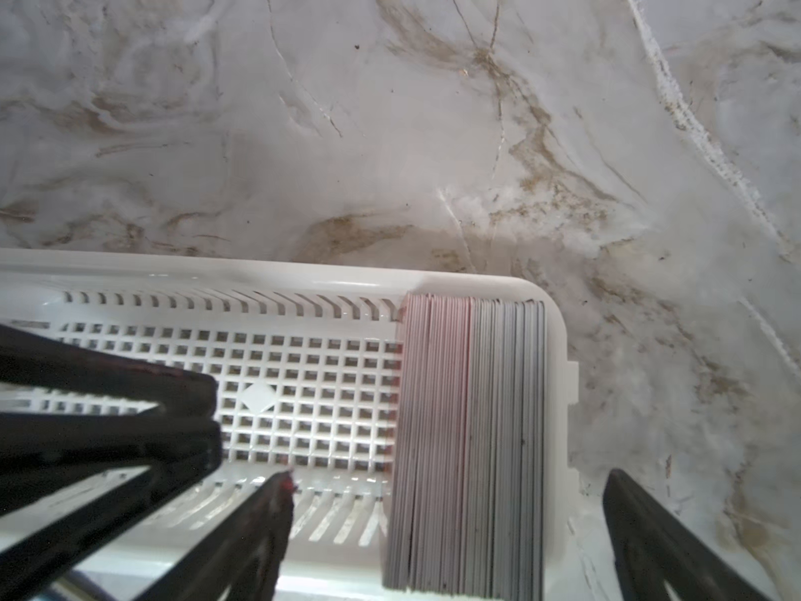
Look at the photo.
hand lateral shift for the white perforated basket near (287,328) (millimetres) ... 82 left
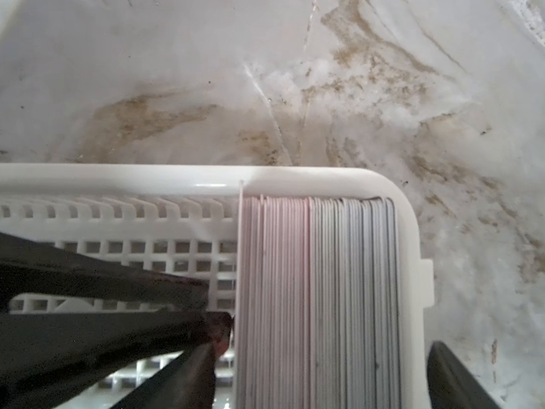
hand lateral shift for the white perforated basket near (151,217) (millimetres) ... 76 left
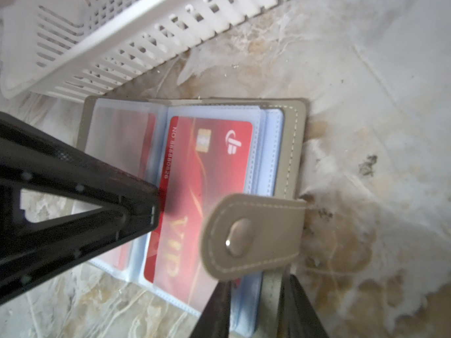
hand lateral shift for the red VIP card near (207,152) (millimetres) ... 26 left
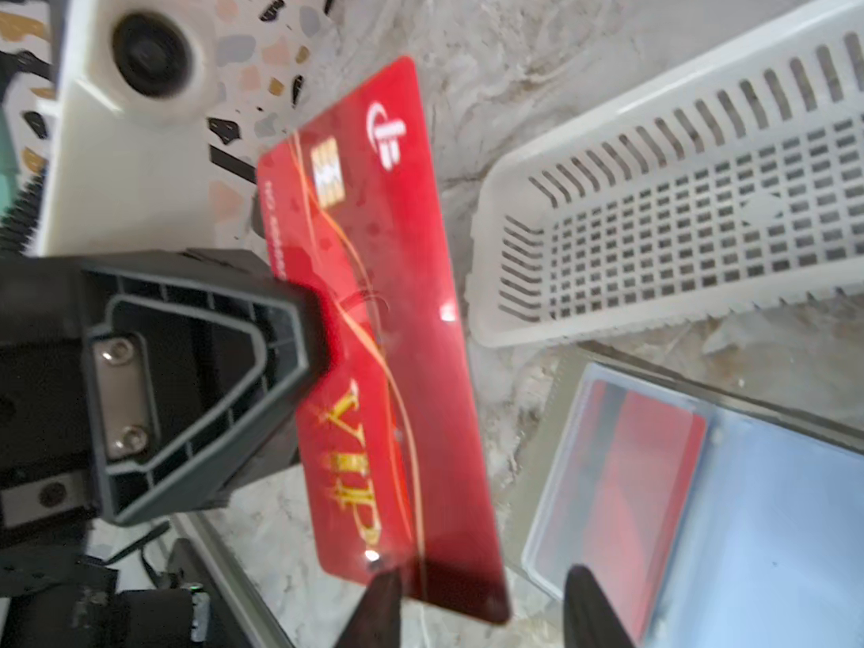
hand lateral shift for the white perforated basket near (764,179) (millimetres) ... 122 right
